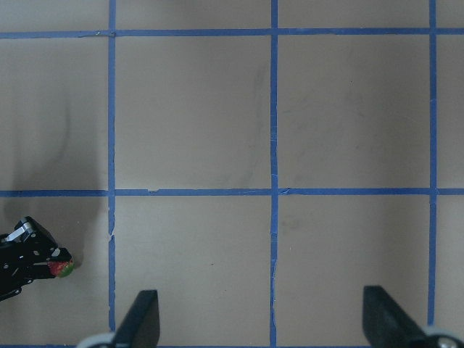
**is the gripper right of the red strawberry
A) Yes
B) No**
A

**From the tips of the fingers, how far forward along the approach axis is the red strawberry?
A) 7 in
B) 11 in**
B

